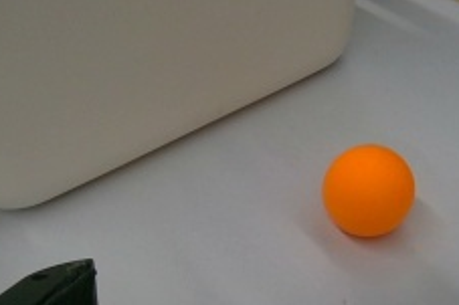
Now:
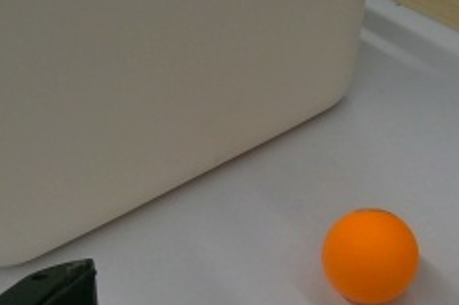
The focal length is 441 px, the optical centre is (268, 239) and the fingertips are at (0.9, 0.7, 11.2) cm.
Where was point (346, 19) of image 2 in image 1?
out of view
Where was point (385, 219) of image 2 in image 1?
[384, 154]
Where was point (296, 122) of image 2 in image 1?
[295, 77]
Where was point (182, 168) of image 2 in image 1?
[186, 117]
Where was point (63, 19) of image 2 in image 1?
out of view
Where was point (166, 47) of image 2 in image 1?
out of view
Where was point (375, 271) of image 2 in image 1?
[373, 201]
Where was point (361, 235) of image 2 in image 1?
[360, 169]
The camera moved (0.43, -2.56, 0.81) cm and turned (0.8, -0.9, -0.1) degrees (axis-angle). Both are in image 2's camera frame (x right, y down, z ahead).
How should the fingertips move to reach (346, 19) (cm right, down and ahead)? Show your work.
In image 1: out of view, so can't triangulate
Estimated depth ≈ 22.3 cm
Right of the camera ≈ 4.0 cm
Down from the camera ≈ -11.3 cm
From the fingertips = (right, down, depth) - fingertips = (4.0, -11.3, 22.3) - (0.9, 0.7, 11.2) = (3.1, -12.0, 11.1) cm
Between the fingers? no
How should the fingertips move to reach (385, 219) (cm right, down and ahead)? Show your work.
In image 1: (384, 154)
Lens distortion: small
With the camera's turn undone = (384, 154) rotated by (-0.8, 0.9, 0.1) degrees = (391, 160)
Parallax in y = 160 - 219 = -59 px
Pixels from centre = 160 - 239 = -79 px
Depth = (focal length · move down - pixels from centre · move ahead) / parallax = (441 · (-2.56) - (-79) · 0.81) / (-59) = (-1128.96 - (-63.99)) / (-59) = -1064.97 / (-59) = 18.1 cm
Right of the camera = (x - centre x) · depth / focal length = (385 - 268) · 18.1 / 441 = 4.8 cm
Down from the camera = (y - centre y) · depth / focal length = (219 - 239) · 18.1 / 441 = -0.8 cm
From the fingertips = (right, down, depth) - fingertips = (4.8, -0.8, 18.1) - (0.9, 0.7, 11.2) = (3.9, -1.5, 6.9) cm
Between the fingers? no
